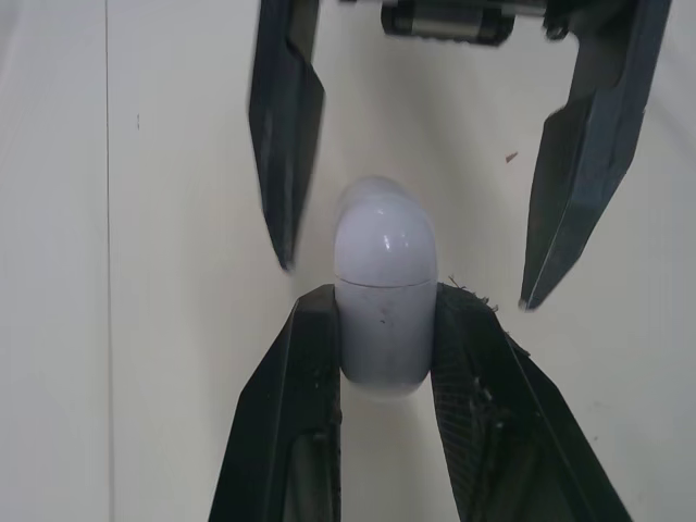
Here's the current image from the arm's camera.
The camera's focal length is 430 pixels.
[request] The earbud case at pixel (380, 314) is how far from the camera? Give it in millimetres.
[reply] roughly 76 mm
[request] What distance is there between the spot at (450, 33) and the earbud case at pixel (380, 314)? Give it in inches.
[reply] roughly 3.4 in
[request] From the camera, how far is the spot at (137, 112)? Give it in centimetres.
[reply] roughly 27.7 cm
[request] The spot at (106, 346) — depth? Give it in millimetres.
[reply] roughly 223 mm
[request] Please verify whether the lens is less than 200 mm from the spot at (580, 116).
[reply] yes
